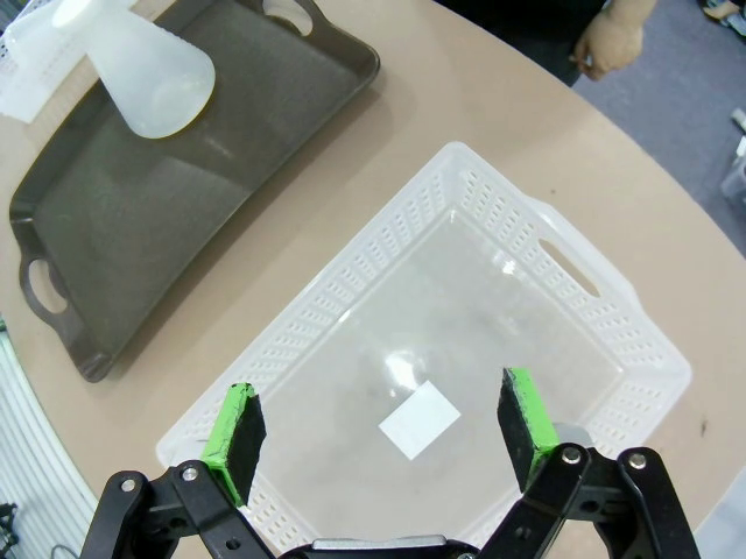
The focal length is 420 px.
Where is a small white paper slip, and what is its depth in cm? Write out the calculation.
Pixel: (426, 414)
Opposite edges: (394, 444), (444, 397)
Size in the image = sqrt((444 - 394)**2 + (444 - 397)**2) = 69 px
Real size ~ 5.1 cm
Distance = focal length * real size / size in the image = 420 * 5.1 / 69 = 31.0 cm
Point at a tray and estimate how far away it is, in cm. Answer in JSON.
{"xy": [377, 369], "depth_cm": 30.9}
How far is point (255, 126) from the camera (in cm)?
35.1
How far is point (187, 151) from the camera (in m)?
0.36
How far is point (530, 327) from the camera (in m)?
0.30
